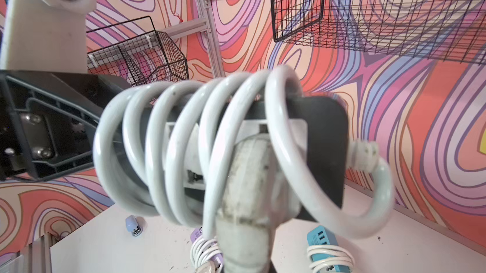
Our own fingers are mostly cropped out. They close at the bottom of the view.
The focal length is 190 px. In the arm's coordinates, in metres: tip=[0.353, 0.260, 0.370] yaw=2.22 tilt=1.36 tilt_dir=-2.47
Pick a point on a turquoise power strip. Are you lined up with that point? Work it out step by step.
Turquoise power strip: pixel (320, 236)
Spot straight below the gripper: (247, 269)
Offset right in the image ≈ 0.122 m
Offset up in the image ≈ 0.182 m
Image right, in the arm's axes = (cos(yaw), sin(yaw)) = (cos(2.22), sin(2.22)) = (-0.605, 0.797)
Image up, in the arm's axes = (-sin(yaw), cos(yaw)) = (-0.797, -0.605)
Move = offset right * image right + offset up * image up = 0.122 * (-0.605, 0.797) + 0.182 * (-0.797, -0.605) = (-0.219, -0.013) m
Target = tip + move = (0.353, 0.260) + (-0.219, -0.013) = (0.134, 0.247) m
Distance to move = sqrt((-0.219)^2 + (-0.013)^2) = 0.219 m
Lined up (within 0.02 m)? 0.219 >= 0.02, so no
